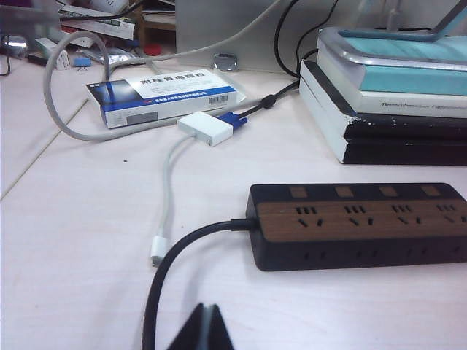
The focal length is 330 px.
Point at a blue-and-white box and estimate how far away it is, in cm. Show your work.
Location: (130, 101)
Endpoints: (99, 106), (231, 86)
Apparent span = √((231 - 99)² + (106 - 86)²) = 134 px
Real span ≈ 18.9 cm
Depth = focal length × real span / apparent span = 330 × 18.9 / 134 = 46.5 cm
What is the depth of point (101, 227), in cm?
28.3
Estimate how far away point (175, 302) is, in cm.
23.2
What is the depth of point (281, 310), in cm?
23.3
